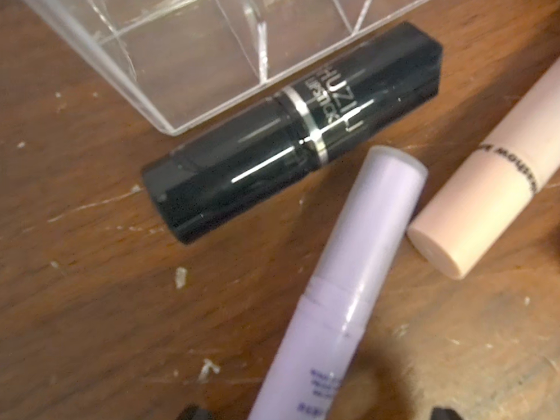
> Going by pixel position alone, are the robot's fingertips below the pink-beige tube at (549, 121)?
Yes.
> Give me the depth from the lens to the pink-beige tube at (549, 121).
4 inches.
